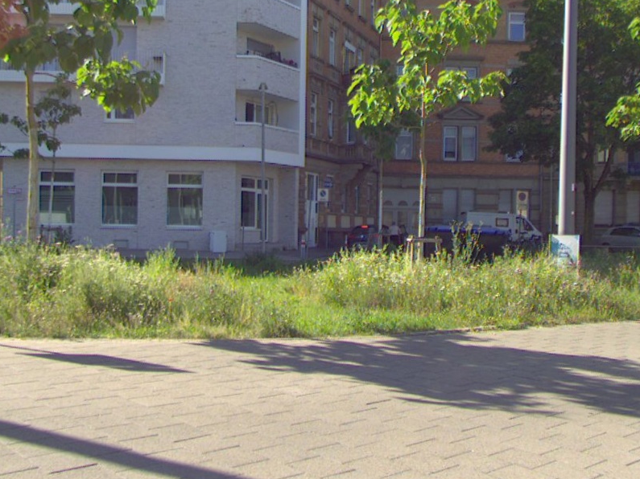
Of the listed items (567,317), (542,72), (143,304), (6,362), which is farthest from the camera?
(542,72)

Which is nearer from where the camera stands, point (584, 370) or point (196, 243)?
point (584, 370)

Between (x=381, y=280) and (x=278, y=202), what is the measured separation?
25.4 metres

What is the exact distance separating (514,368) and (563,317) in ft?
14.1

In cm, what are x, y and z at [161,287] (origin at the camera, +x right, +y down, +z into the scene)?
(-208, 60, 1034)

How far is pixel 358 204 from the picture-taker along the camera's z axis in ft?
154

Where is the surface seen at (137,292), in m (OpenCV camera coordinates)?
(-2.40, 0.66, 10.33)

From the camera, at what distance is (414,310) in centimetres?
1162

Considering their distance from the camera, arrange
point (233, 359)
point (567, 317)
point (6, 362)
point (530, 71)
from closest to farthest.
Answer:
point (6, 362) < point (233, 359) < point (567, 317) < point (530, 71)

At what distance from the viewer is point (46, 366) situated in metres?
6.83

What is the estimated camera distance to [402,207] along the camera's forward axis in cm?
5040

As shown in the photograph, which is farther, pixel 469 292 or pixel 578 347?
pixel 469 292

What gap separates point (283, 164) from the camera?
124ft

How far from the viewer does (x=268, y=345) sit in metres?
8.38

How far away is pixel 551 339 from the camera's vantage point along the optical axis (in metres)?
9.86

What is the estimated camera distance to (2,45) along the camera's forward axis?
942 centimetres

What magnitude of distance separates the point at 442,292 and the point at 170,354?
5.37 metres

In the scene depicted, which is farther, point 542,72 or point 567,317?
point 542,72

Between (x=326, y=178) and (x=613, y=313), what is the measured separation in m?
28.9

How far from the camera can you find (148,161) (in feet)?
112

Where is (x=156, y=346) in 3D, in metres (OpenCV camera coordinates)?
(-1.66, 1.04, 7.96)

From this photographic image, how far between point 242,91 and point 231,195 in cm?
456

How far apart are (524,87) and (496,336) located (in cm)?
3168
